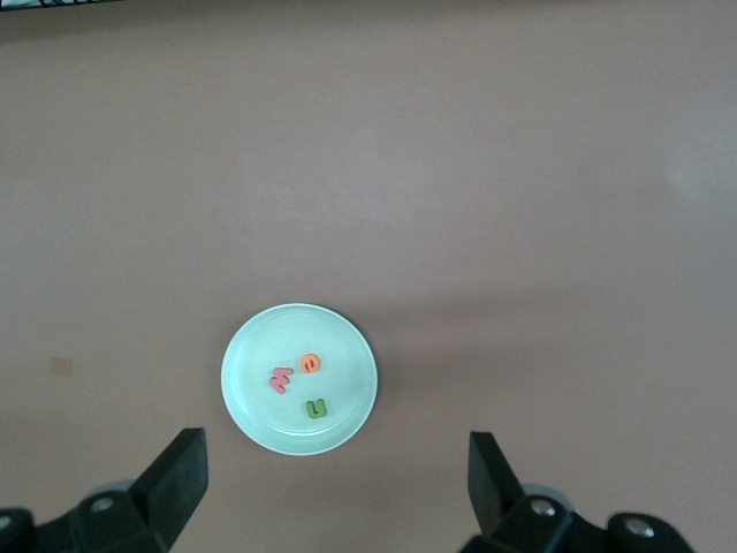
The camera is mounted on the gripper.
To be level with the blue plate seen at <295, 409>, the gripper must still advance 409 millimetres.
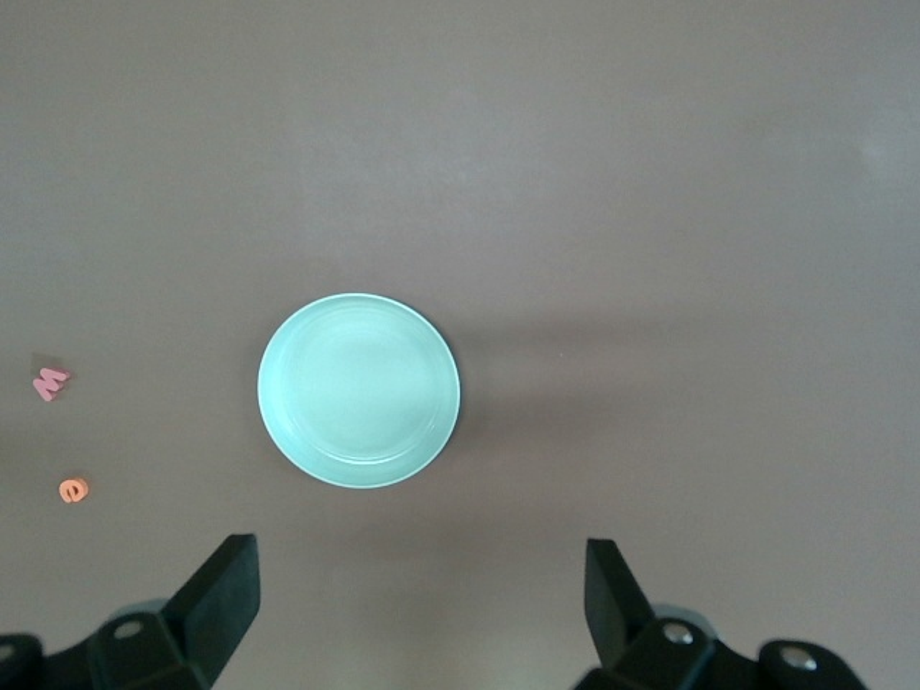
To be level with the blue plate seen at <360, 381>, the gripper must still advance 401 millimetres.
